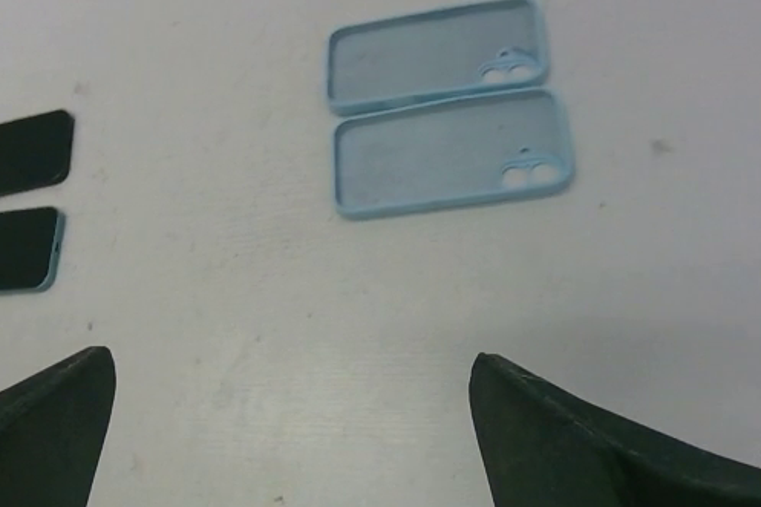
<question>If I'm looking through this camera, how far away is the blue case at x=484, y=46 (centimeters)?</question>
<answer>about 41.6 cm</answer>
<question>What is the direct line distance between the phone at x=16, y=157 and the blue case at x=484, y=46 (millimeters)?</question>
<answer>about 382 mm</answer>
